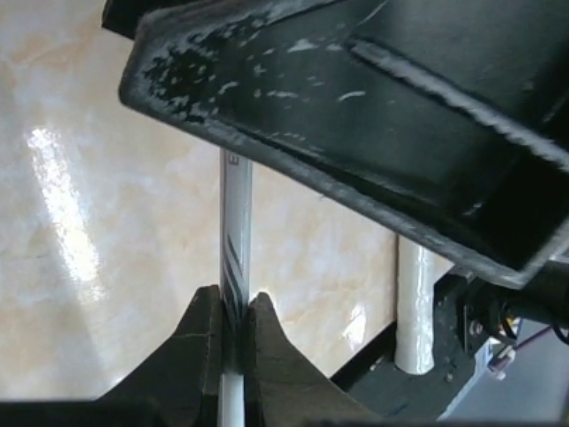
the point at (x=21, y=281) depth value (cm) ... 20.5
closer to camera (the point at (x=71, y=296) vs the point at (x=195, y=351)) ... point at (x=195, y=351)
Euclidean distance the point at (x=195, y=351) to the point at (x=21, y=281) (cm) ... 13.8
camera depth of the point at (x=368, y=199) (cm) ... 9.7
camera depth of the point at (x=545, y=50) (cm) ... 9.8
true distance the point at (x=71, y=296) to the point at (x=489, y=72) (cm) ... 18.6
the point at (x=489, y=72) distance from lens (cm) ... 9.7
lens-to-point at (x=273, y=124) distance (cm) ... 8.9
